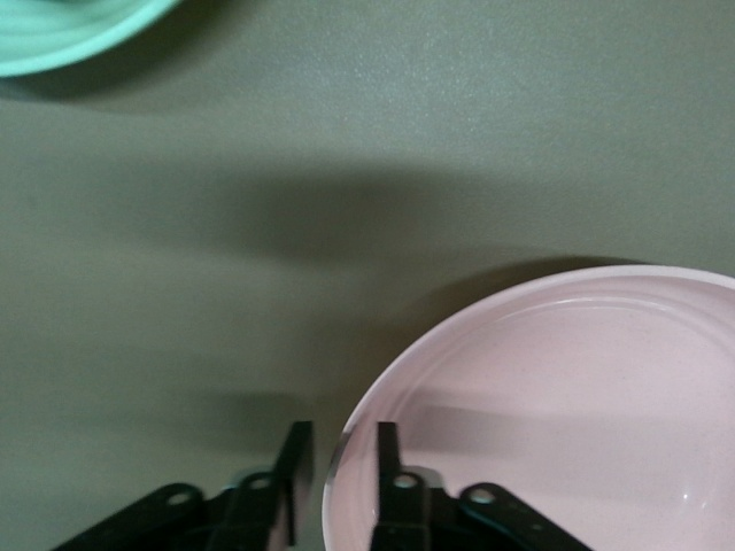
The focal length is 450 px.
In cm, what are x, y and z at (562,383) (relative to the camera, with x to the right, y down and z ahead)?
(7.0, 3.8, 16.2)

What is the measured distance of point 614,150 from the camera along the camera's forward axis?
14.5 centimetres

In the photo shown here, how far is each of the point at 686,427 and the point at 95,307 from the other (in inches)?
8.98

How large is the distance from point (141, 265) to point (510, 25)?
0.148m

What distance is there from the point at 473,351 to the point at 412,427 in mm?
39

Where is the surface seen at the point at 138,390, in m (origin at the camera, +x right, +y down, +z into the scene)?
(-0.093, 0.044, 0.177)

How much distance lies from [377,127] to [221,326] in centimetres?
9.2

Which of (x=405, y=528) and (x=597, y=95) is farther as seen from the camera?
(x=597, y=95)

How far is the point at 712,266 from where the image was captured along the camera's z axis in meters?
0.156

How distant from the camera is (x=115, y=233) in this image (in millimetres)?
159

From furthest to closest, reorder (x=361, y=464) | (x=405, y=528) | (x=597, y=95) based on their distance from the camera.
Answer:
(x=361, y=464), (x=597, y=95), (x=405, y=528)

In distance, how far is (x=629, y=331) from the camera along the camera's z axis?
153 mm

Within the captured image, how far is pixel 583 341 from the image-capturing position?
0.155 meters

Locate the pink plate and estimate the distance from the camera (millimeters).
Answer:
(551,402), 164 millimeters

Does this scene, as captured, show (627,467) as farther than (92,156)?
Yes

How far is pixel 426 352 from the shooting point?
0.153 meters

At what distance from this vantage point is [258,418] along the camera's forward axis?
0.587ft

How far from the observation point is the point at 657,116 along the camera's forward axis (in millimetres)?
142
